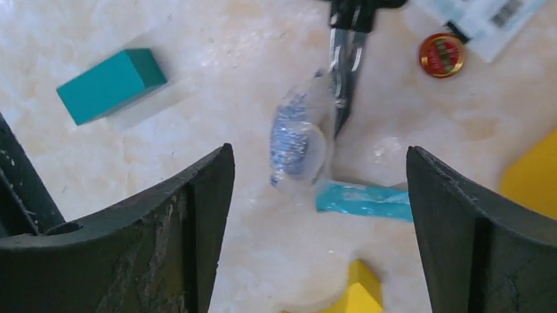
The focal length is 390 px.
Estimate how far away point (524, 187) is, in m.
0.207
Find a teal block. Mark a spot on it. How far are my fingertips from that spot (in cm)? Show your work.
Where the fingertips would meet: at (320, 155), depth ~ 14.9 cm
Teal block: at (126, 76), depth ~ 21.4 cm
Ahead = object depth - fingertip depth = 21.4 - 14.9 = 6.5 cm
Right of the fingertips ~ -11.0 cm
Down from the fingertips ~ -3.5 cm
Straight-line distance = sqrt(ahead**2 + right**2 + down**2) = sqrt(6.5**2 + (-11.0)**2 + (-3.5)**2) = 13.2 cm
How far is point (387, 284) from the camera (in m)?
0.254
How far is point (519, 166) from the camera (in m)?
0.225
